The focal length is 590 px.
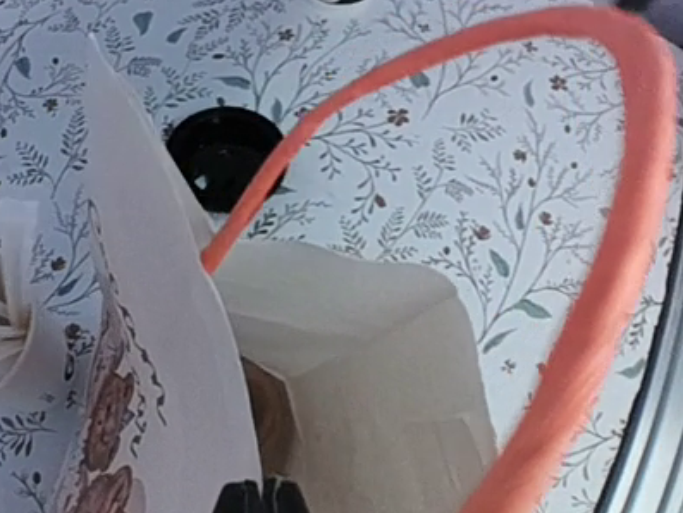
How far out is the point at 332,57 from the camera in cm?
48.1

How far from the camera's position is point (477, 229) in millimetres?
428

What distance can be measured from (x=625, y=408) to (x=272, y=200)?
299 millimetres

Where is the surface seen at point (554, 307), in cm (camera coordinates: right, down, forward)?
(15.5, 3.8, 40.9)

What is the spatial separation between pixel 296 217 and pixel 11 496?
10.92 inches

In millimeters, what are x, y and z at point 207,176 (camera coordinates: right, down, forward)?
(-98, -58, 417)

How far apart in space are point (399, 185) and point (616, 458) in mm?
257

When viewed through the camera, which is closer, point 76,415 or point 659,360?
point 76,415

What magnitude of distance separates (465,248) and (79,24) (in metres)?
0.40

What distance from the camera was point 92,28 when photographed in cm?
47.5

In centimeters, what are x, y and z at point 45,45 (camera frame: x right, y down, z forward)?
(-26.9, -19.2, 46.4)

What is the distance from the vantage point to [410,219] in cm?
42.6

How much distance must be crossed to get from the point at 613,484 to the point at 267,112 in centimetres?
37.9

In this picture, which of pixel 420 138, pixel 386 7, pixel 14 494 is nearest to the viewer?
pixel 14 494

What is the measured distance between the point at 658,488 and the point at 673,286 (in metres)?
0.16

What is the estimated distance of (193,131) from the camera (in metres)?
0.42

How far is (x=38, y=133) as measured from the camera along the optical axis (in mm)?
426

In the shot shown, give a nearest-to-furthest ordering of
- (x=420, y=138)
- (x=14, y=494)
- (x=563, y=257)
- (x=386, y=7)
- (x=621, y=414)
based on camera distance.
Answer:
(x=14, y=494) → (x=621, y=414) → (x=563, y=257) → (x=420, y=138) → (x=386, y=7)

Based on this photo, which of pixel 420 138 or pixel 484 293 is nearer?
pixel 484 293

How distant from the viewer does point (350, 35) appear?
494 millimetres

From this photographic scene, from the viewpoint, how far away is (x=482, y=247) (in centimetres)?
42.2

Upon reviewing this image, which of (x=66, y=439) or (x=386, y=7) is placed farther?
(x=386, y=7)

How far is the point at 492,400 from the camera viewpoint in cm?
37.8
